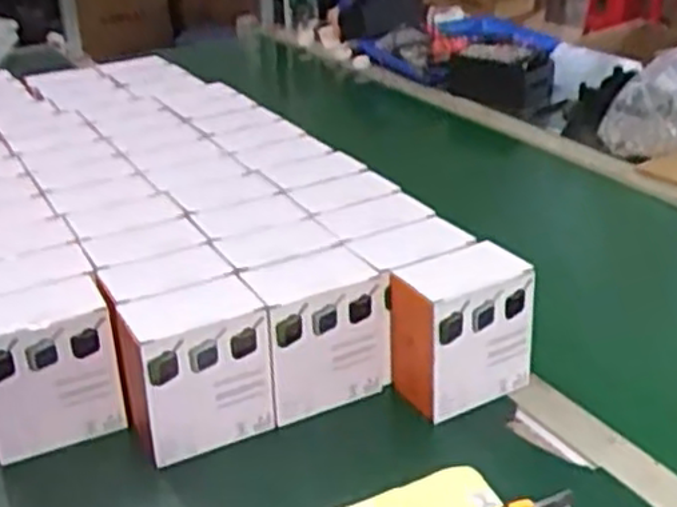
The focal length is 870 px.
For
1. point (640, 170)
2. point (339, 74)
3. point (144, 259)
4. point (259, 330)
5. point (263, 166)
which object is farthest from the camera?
point (339, 74)

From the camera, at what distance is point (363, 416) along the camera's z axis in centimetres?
71.6

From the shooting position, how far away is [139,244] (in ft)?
2.458

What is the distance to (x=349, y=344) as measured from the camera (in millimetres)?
703

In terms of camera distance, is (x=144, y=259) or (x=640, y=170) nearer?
(x=144, y=259)

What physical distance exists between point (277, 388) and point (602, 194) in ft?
2.449

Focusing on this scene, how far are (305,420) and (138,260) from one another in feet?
0.630

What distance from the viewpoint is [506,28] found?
1.671m

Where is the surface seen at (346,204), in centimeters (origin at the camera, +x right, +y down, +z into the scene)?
(0.8, -4.6, 82.0)

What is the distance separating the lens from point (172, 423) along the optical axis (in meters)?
0.652

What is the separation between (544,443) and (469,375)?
0.079m

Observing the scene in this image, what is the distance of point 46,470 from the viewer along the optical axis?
0.669 m

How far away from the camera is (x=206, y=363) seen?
0.644m

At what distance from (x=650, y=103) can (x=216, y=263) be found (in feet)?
2.710

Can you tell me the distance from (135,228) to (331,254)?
0.597 ft

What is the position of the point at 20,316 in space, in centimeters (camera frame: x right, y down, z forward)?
(-23.4, 4.7, 64.7)

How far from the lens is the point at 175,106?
1100 millimetres

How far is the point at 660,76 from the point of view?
128.3cm

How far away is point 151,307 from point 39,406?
115mm

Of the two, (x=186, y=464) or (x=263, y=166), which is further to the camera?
(x=263, y=166)

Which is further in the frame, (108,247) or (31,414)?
(108,247)

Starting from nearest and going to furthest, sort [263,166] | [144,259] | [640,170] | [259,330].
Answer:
[259,330], [144,259], [263,166], [640,170]

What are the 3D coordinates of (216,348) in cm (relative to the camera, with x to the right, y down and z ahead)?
(-8.9, 7.0, 64.3)
